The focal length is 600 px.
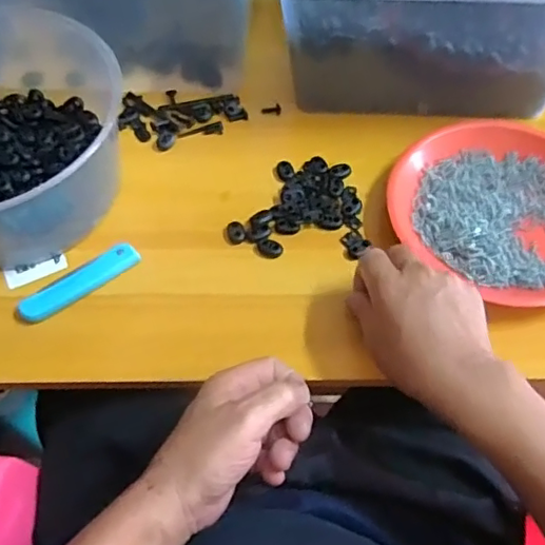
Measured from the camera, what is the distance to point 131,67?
0.625 meters

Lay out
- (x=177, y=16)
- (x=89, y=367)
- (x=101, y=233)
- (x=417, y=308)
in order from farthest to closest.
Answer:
1. (x=177, y=16)
2. (x=101, y=233)
3. (x=89, y=367)
4. (x=417, y=308)

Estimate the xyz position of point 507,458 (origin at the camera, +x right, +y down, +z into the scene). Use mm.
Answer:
(142, 112, 350)

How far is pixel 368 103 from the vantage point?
588 millimetres

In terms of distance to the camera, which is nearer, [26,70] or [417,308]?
[417,308]

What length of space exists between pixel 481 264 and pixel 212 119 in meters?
0.292

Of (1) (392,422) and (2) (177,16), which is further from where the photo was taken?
(2) (177,16)

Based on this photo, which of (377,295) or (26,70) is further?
(26,70)

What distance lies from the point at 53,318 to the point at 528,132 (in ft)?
1.449

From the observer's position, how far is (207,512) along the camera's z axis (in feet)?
1.194

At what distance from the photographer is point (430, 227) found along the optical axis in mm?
503

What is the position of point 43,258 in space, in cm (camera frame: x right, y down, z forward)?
(-19.0, -1.1, 50.9)

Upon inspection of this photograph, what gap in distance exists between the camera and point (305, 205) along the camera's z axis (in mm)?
526

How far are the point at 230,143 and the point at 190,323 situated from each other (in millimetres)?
190

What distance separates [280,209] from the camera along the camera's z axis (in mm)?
527

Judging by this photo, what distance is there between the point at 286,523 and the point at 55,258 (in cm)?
28.7

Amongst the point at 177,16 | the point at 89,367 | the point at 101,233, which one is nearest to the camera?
the point at 89,367

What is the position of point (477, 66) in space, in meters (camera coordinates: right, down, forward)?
(0.181, -0.182, 0.530)

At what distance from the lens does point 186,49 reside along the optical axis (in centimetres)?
60.8

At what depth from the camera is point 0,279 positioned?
506mm

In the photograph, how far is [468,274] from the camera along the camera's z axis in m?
0.482

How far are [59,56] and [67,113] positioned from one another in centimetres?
7.4

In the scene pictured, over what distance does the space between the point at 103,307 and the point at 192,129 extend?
0.664 ft
